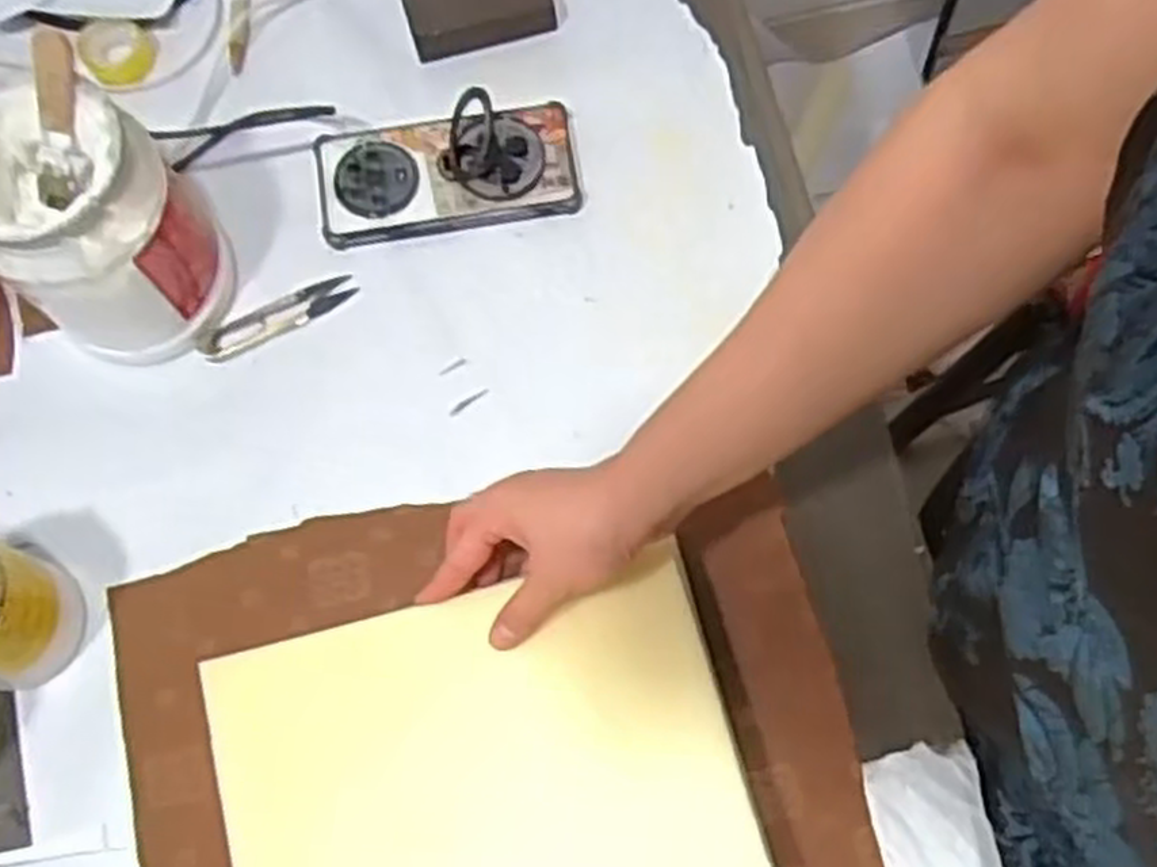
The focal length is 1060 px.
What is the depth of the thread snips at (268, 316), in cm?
68.9
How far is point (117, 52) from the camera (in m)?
0.747
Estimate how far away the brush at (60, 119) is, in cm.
58.5
